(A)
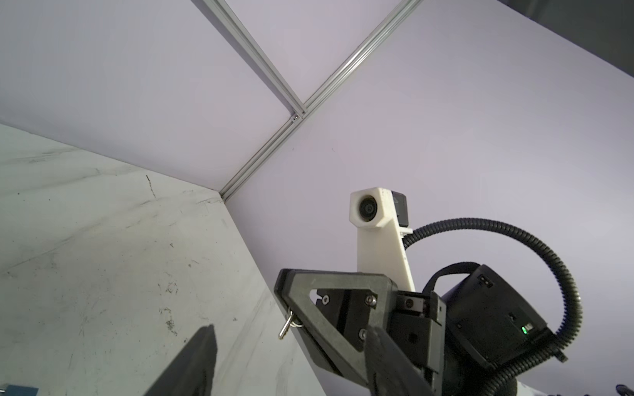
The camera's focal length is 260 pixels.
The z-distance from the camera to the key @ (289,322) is 16 centimetres.
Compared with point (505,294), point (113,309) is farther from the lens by 13 centimetres.
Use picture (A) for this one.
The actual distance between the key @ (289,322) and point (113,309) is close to 35 centimetres.
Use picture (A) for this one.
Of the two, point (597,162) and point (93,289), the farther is point (597,162).
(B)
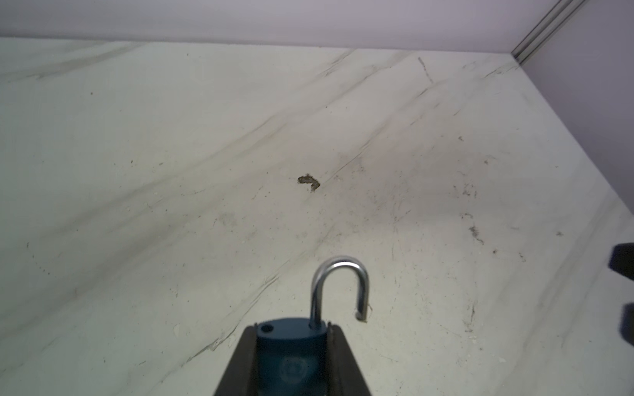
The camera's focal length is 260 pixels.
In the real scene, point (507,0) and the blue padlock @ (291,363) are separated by 76 centimetres, point to point.
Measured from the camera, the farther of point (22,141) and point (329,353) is point (22,141).
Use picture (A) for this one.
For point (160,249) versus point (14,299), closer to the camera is point (14,299).
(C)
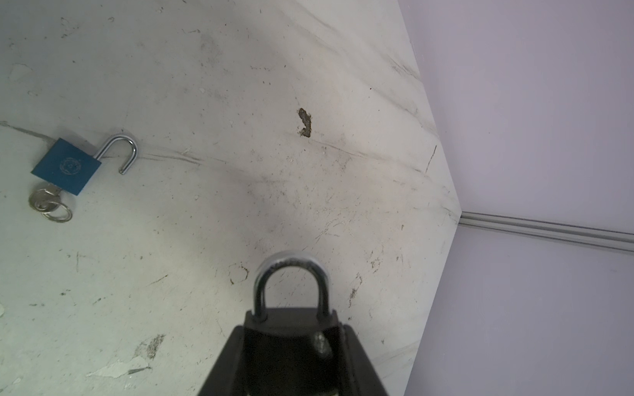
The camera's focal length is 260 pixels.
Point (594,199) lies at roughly 58 centimetres from the camera.
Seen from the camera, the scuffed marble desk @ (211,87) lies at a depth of 21 centimetres.
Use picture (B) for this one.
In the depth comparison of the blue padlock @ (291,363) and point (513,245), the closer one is the blue padlock @ (291,363).
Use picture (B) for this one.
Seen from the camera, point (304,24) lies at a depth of 48 centimetres.
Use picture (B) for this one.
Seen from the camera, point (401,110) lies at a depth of 48 centimetres.
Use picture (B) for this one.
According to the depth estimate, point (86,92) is 33 centimetres from the camera.
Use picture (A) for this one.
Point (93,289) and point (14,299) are 8 centimetres apart.
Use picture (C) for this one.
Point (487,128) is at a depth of 55 centimetres.
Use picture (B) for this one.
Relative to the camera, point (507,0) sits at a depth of 57 centimetres.
